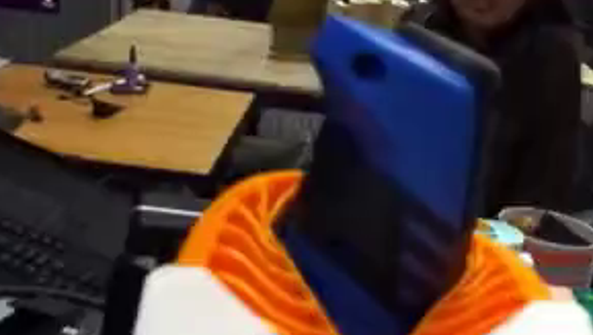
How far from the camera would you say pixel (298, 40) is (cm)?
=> approximately 258.8 centimeters
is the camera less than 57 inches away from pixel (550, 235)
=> yes
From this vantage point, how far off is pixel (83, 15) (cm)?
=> approximately 310.5 centimeters
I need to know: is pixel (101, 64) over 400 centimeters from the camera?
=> no
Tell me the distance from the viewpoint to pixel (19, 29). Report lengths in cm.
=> approximately 292.4 centimeters
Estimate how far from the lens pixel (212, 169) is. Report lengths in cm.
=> approximately 146.7 centimeters
